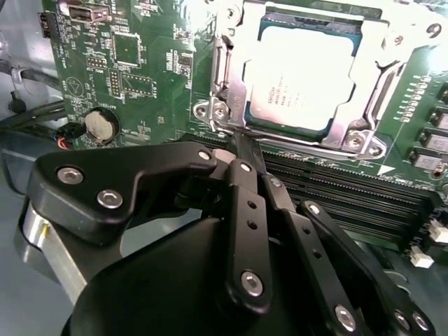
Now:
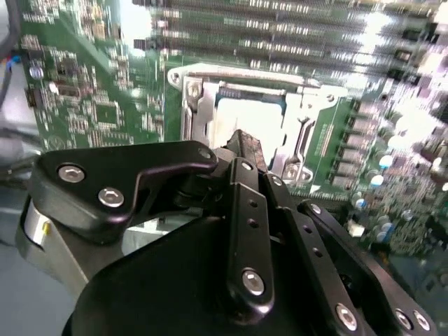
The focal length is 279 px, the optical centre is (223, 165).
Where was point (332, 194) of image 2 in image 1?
[411, 181]
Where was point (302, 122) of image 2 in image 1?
[381, 68]
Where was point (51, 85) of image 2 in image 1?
[61, 5]
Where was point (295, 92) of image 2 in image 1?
[378, 19]
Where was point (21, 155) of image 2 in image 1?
[46, 99]
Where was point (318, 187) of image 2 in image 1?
[392, 168]
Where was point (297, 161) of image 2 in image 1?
[366, 127]
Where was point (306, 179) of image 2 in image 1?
[376, 155]
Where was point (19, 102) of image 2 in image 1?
[41, 37]
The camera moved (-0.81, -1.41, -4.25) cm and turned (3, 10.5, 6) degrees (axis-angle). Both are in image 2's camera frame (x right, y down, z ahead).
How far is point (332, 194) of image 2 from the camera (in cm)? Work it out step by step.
Same point in image 1: (411, 181)
Lens distortion: small
Corrected for the turn = (411, 181) rotated by (-3, -10.5, -6) degrees = (346, 178)
Parallax in y = 178 - 194 = -16 px
Pixels from centre = 178 - 165 = 13 px
Depth = (focal length * move down - pixels from centre * move ahead) / parallax = (279 * (-1.41) - 13 * (-4.25)) / (-16) = (-393.39 - (-55.25)) / (-16) = -338.14 / (-16) = 21.1 cm
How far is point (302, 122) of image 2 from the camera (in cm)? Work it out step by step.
Same point in image 1: (381, 68)
Lens distortion: small
Corrected for the turn = (381, 68) rotated by (-3, -10.5, -6) degrees = (308, 79)
Parallax in y = 79 - 122 = -43 px
Pixels from centre = 79 - 165 = -86 px
Depth = (focal length * move down - pixels from centre * move ahead) / parallax = (279 * (-1.41) - (-86) * (-4.25)) / (-43) = (-393.39 - 365.5) / (-43) = -758.89 / (-43) = 17.6 cm
